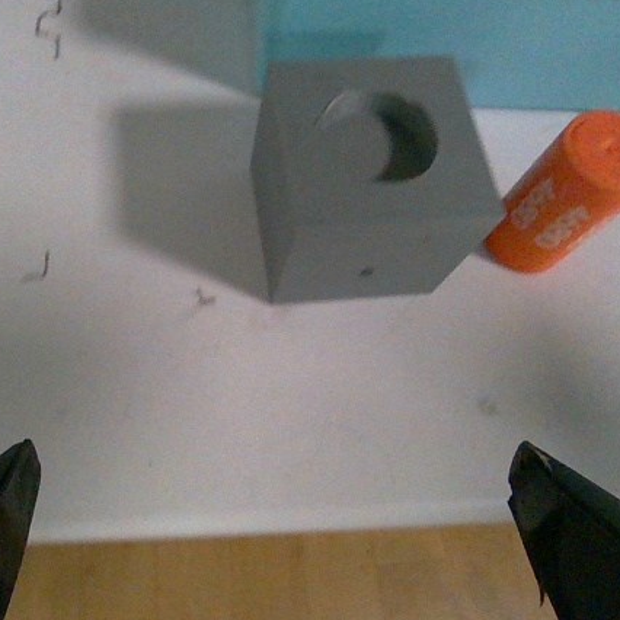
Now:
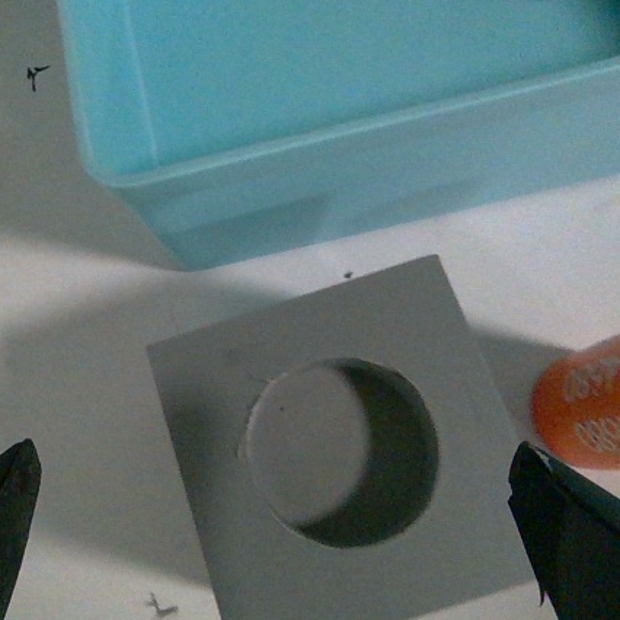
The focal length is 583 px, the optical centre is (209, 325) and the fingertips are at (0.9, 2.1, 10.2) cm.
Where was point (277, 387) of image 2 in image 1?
[344, 101]
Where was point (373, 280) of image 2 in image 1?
[412, 60]
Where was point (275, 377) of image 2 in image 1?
[344, 92]
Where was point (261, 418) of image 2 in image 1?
[330, 116]
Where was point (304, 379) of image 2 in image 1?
[359, 116]
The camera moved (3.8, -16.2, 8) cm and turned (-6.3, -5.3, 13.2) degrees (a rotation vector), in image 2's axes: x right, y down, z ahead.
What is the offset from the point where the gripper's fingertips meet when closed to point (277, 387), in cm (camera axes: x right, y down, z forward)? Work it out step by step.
Match in image 1: (344, 101)
Lens distortion: small
With the camera's turn undone = (344, 101) rotated by (6.3, 5.3, -13.2) degrees = (343, -16)
Shift in y = -16 - 387 = -403 px
Pixels from centre = -16 - 325 = -341 px
Depth = (focal length * move down - pixels from centre * move ahead) / shift = (583 * (-16.2) - (-341) * 8) / (-403) = (-9444.6 - (-2728)) / (-403) = -6716.6 / (-403) = 16.7 cm
Right of the camera = (x - centre x) * depth / focal length = (277 - 209) * 16.7 / 583 = 1.9 cm
Down from the camera = (y - centre y) * depth / focal length = (387 - 325) * 16.7 / 583 = 1.8 cm
Offset = (right, down, depth) - fingertips = (1.9, 1.8, 16.7) - (0.9, 2.1, 10.2) = (1.0, -0.3, 6.5) cm
Between the fingers? no
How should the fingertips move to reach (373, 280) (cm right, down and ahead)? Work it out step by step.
Match in image 1: (412, 60)
Lens distortion: small
With the camera's turn undone = (412, 60) rotated by (6.3, 5.3, -13.2) degrees = (408, -83)
Shift in y = -83 - 280 = -363 px
Pixels from centre = -83 - 325 = -408 px
Depth = (focal length * move down - pixels from centre * move ahead) / shift = (583 * (-16.2) - (-408) * 8) / (-363) = (-9444.6 - (-3264)) / (-363) = -6180.6 / (-363) = 17.0 cm
Right of the camera = (x - centre x) * depth / focal length = (373 - 209) * 17.0 / 583 = 4.8 cm
Down from the camera = (y - centre y) * depth / focal length = (280 - 325) * 17.0 / 583 = -1.3 cm
Offset = (right, down, depth) - fingertips = (4.8, -1.3, 17.0) - (0.9, 2.1, 10.2) = (3.9, -3.4, 6.8) cm
Between the fingers? no
